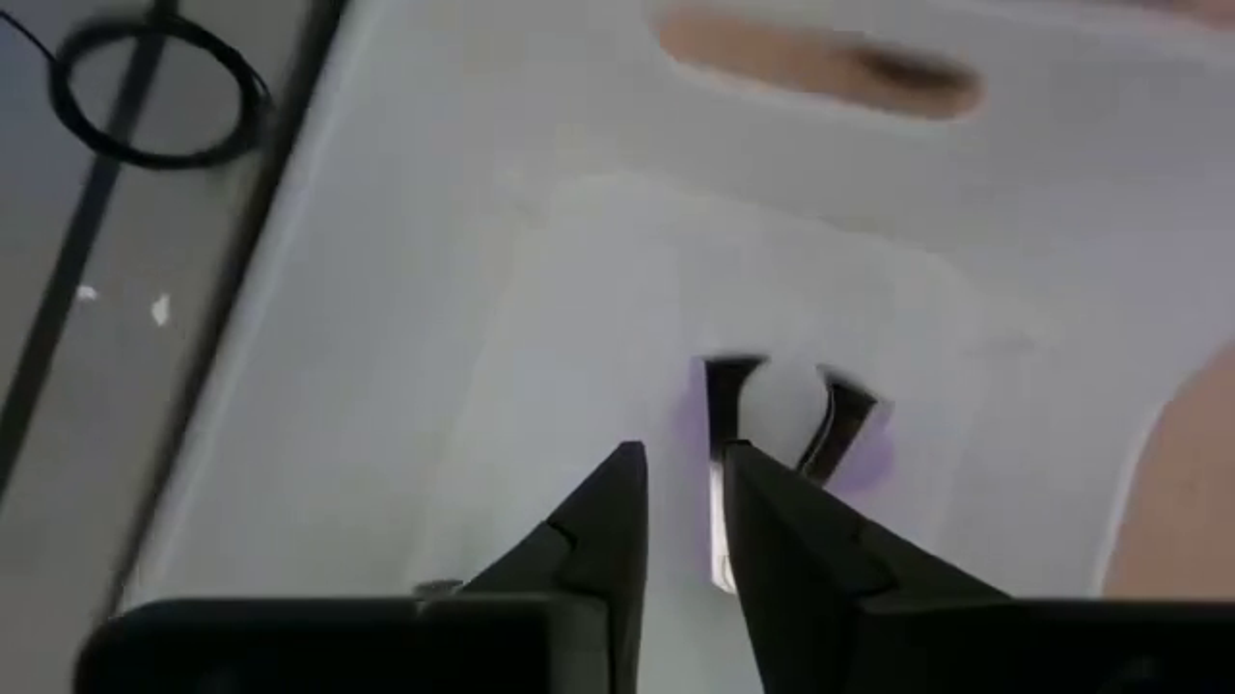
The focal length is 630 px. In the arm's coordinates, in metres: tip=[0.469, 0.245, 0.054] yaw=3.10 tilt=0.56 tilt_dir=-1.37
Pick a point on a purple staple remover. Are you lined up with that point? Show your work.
Purple staple remover: pixel (842, 421)
Where the gripper would land: (693, 466)
Offset right in the picture ≈ 0.037 m
Offset up in the picture ≈ 0.011 m
Picture right, in the arm's axes = (cos(yaw), sin(yaw)) = (cos(3.10), sin(3.10)) = (-0.999, 0.042)
Picture up, in the arm's axes = (-sin(yaw), cos(yaw)) = (-0.042, -0.999)
Move = offset right × picture right + offset up × picture up = 0.037 × (-0.999, 0.042) + 0.011 × (-0.042, -0.999) = (-0.037, -0.009) m
New position = tip + move = (0.469, 0.245) + (-0.037, -0.009) = (0.432, 0.236) m
Length of the move = √((-0.037)² + (-0.009)²) = 0.038 m
Lined up (within 0.02 m)? 0.038 ≥ 0.02, so no
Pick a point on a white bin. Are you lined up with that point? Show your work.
White bin: pixel (485, 290)
Where the gripper would land: (693, 466)
Offset right in the picture ≈ -0.054 m
Offset up in the picture ≈ 0.047 m
Picture right, in the arm's axes = (cos(yaw), sin(yaw)) = (cos(3.10), sin(3.10)) = (-0.999, 0.042)
Picture up, in the arm's axes = (-sin(yaw), cos(yaw)) = (-0.042, -0.999)
Move = offset right × picture right + offset up × picture up = -0.054 × (-0.999, 0.042) + 0.047 × (-0.042, -0.999) = (0.052, -0.049) m
New position = tip + move = (0.469, 0.245) + (0.052, -0.049) = (0.521, 0.196) m
Length of the move = √(0.052² + (-0.049)²) = 0.071 m
Lined up (within 0.02 m)? 0.071 ≥ 0.02, so no
